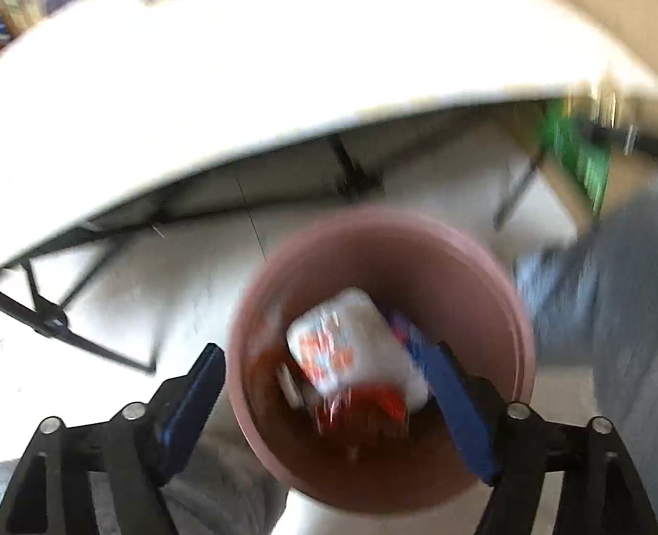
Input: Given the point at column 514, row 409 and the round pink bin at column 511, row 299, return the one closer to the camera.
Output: The point at column 514, row 409
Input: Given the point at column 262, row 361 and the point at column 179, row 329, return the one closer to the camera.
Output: The point at column 262, row 361
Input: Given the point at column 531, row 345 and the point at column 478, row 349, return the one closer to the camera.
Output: The point at column 531, row 345
